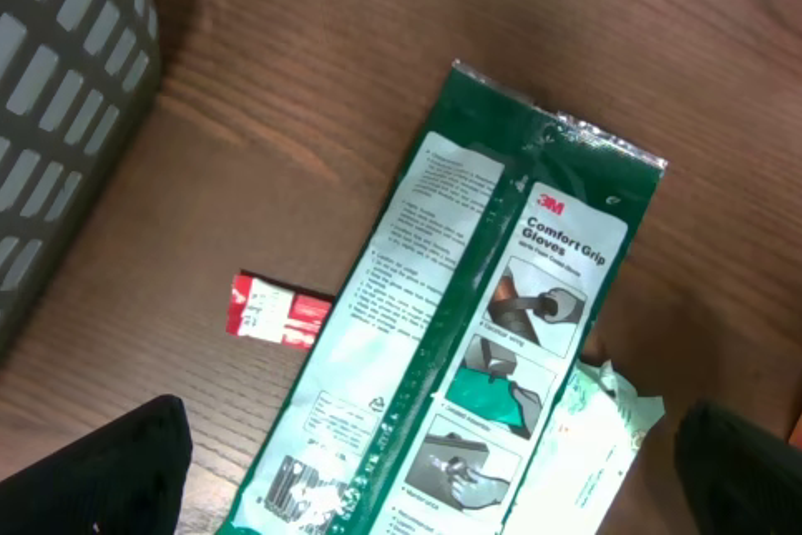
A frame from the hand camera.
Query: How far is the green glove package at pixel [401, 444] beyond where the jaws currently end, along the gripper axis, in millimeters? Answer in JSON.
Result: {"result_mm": 136}
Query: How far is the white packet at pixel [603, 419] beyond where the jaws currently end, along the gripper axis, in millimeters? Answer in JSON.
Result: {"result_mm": 150}
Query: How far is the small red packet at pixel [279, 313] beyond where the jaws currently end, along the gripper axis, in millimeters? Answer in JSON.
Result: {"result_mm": 183}
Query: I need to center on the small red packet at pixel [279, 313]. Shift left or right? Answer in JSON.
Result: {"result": "left"}
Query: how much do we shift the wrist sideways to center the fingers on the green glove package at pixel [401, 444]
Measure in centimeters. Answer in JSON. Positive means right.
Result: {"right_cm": -1.4}
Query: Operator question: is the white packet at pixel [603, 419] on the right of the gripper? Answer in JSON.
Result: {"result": true}
